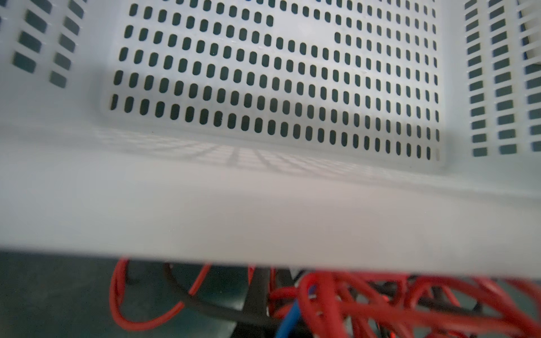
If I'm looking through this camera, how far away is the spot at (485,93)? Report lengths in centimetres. Roughly 15.2 cm from the viewpoint.
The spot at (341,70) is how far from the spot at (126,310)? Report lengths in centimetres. It's about 21.4 cm.
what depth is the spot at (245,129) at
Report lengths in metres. That's 0.135 m.
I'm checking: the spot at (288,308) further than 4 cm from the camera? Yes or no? yes
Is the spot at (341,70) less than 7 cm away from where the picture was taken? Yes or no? no
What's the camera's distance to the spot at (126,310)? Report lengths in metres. Roughly 0.113 m from the viewpoint.
